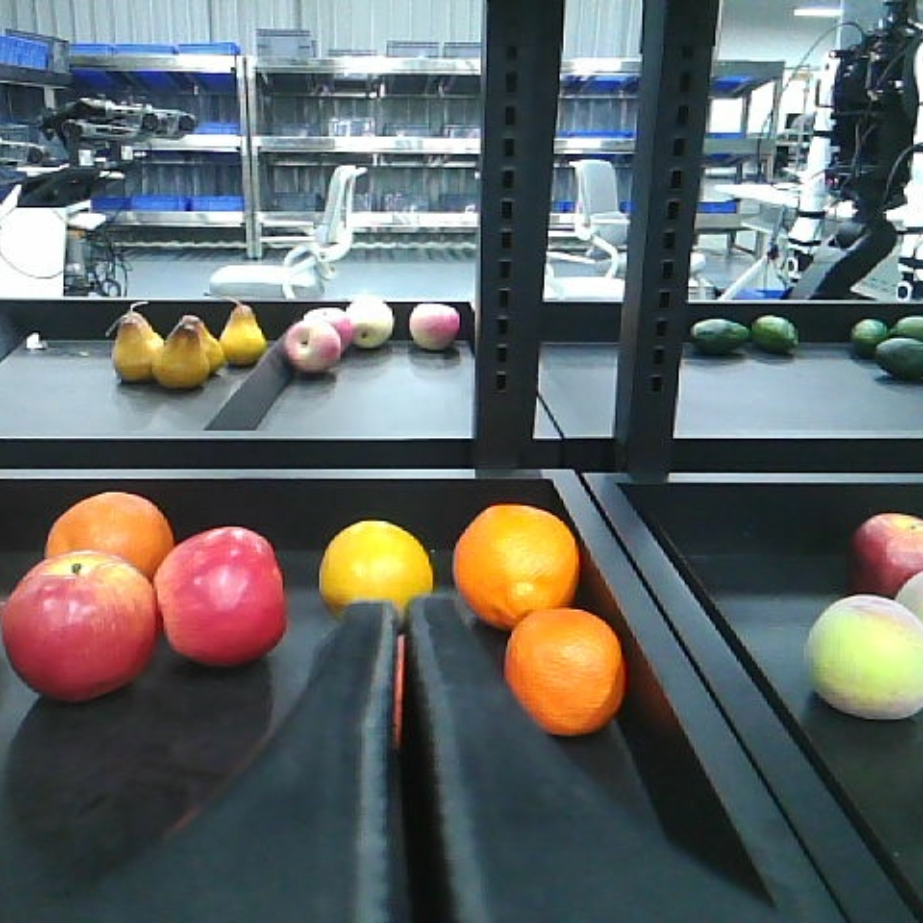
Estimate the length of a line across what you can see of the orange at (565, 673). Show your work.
Actual size ≈ 7.4 cm
Opposite edges: (565, 608), (565, 735)
Size in the image = 735 - 608 = 127 px
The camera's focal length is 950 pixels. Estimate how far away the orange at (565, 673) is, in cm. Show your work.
Depth = focal length · actual size / size in the image = 950 · 7.4 / 127 = 55.4 cm
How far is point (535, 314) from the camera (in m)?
0.82
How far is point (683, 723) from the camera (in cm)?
48.9
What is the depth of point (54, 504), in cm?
81.7
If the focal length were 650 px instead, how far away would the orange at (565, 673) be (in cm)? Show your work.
Depth = focal length · actual size / size in the image = 650 · 7.4 / 127 = 37.9 cm
